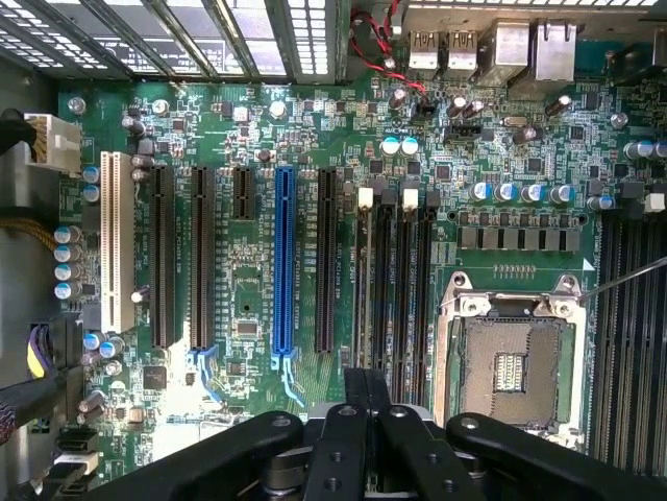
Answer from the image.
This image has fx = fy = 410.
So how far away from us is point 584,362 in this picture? Approx. 21.0 centimeters.
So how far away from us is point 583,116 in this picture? Approx. 20.4 centimeters.
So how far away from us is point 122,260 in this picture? Approx. 19.5 centimeters.
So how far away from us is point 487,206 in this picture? Approx. 20.6 centimeters.
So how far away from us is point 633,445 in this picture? Approx. 21.1 centimeters.
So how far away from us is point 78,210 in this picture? Approx. 20.5 centimeters.
